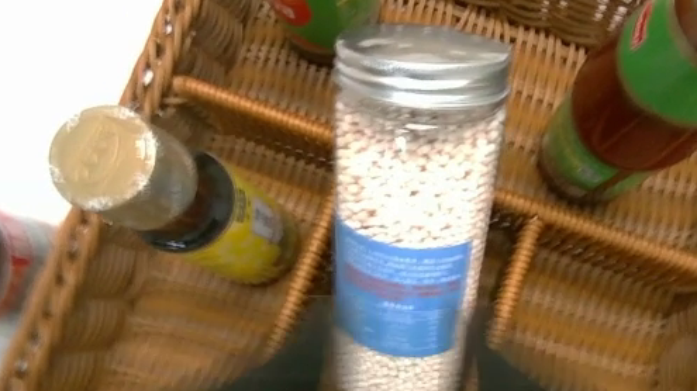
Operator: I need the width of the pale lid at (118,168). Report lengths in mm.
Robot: 25 millimetres
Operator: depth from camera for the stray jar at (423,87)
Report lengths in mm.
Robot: 139 millimetres
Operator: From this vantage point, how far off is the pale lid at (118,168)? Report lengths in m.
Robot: 0.137 metres
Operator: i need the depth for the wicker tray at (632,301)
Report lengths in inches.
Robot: 11.2 inches
